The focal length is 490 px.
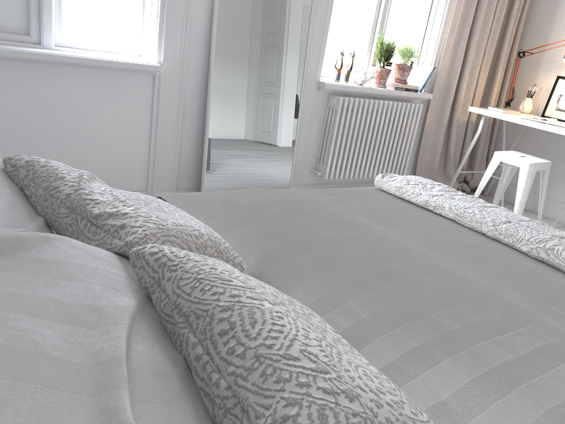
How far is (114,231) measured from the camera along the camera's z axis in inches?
33.9

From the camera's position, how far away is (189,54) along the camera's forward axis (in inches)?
111

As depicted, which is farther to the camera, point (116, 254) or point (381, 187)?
point (381, 187)

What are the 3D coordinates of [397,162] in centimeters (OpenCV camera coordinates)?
(92, -38, 391)

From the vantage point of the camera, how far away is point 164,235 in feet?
2.84

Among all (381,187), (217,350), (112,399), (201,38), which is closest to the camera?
(112,399)

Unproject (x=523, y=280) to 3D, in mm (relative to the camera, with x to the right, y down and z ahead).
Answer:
(648, 188, 1316)

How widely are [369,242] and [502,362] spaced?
466 mm

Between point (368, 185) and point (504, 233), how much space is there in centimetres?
244

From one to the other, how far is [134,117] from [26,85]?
56cm

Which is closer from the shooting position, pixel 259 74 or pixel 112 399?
pixel 112 399

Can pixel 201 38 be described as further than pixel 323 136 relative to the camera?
No

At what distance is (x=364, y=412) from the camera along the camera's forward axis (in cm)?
50

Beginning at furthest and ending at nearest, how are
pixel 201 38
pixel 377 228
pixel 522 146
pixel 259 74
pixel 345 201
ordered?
pixel 522 146
pixel 259 74
pixel 201 38
pixel 345 201
pixel 377 228

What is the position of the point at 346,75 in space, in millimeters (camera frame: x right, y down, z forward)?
(453, -946, 3448)

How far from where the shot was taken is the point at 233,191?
1.67 meters

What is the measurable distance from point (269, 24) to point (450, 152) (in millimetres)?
1966

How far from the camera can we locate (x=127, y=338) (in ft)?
2.01

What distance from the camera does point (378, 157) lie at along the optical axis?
3755mm

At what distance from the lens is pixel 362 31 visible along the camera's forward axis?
3.55m

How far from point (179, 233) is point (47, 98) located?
6.56 feet

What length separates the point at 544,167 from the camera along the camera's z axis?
3430 mm

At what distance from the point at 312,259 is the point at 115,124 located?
2003 mm
